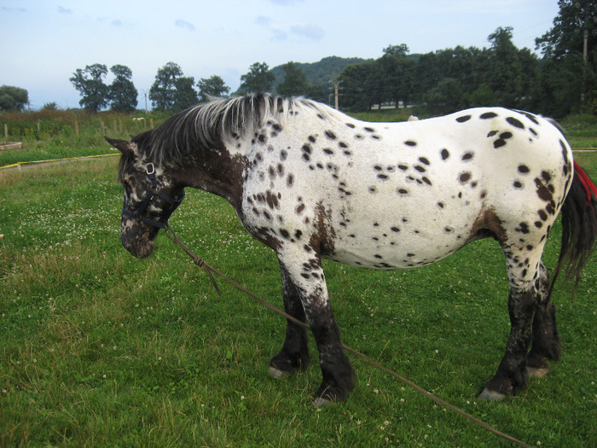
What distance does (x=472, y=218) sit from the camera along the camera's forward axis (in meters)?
3.42

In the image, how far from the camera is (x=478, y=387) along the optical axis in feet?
12.8

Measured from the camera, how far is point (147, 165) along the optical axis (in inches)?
147

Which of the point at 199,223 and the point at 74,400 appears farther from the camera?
the point at 199,223

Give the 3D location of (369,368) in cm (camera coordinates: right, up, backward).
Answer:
(73, -149, -409)

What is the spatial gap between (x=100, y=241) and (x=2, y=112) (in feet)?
109

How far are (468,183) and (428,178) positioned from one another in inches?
13.8

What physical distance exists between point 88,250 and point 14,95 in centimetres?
7028

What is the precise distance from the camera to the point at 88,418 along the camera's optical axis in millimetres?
3117

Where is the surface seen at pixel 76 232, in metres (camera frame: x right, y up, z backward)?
(-4.21, -0.16, -7.52)

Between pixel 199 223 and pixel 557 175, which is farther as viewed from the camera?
pixel 199 223

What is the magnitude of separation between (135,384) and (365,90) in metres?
77.9

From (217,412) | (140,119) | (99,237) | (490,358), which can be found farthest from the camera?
(140,119)

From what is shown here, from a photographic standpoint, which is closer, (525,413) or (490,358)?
(525,413)

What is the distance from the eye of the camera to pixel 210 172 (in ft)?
12.1

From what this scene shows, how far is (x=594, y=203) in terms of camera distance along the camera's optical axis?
379 centimetres

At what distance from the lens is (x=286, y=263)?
3521mm

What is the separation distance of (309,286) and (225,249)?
4017 mm

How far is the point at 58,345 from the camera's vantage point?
420 centimetres

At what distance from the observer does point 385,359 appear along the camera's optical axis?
14.2 feet

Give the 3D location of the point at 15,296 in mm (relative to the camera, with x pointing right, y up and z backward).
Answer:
(-3810, -977, -5348)

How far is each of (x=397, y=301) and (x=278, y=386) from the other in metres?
2.54

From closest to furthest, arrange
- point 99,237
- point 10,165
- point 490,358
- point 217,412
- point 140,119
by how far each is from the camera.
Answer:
point 217,412 < point 490,358 < point 99,237 < point 10,165 < point 140,119
